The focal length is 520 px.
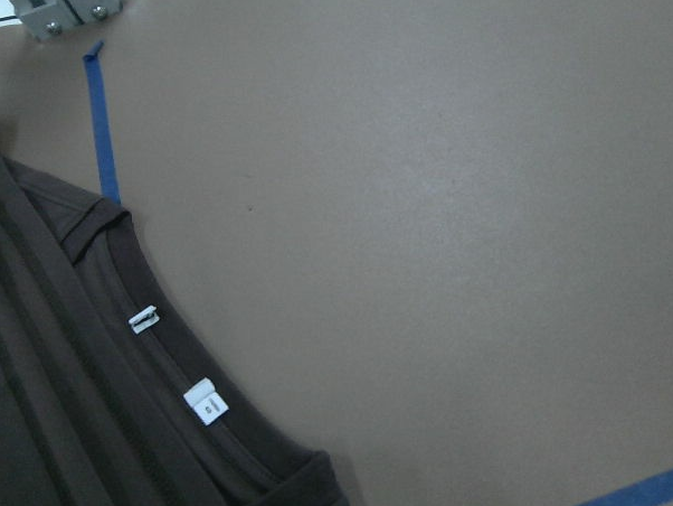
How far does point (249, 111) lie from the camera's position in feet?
1.02

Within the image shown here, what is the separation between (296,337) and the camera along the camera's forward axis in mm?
245

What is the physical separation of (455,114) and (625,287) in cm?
12.6

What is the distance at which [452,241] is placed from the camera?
256 mm

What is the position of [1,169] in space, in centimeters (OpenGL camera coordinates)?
(-20.2, 5.0, -31.2)

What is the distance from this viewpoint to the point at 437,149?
281mm

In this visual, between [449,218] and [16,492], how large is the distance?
0.783ft

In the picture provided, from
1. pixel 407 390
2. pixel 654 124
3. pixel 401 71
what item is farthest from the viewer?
pixel 401 71

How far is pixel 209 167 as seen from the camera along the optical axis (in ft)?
0.98

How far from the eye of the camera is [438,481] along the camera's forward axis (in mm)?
209

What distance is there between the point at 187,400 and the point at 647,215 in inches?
9.23

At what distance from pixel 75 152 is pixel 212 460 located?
8.14 inches

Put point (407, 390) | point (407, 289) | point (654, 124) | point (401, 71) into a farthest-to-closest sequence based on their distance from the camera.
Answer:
point (401, 71) > point (654, 124) > point (407, 289) > point (407, 390)

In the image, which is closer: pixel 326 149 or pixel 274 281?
pixel 274 281

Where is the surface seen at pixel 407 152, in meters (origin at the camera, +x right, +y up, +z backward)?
(0.039, 0.055, -0.283)

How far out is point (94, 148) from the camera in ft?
1.04

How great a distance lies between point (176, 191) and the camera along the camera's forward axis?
29.3 centimetres

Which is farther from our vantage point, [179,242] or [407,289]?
[179,242]

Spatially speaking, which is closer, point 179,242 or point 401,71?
point 179,242

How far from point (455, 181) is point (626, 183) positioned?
83 millimetres

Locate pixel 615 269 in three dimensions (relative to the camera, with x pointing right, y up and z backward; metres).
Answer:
(0.129, -0.008, -0.238)

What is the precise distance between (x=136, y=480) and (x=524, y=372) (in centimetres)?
17.5

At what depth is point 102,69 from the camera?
1.133ft
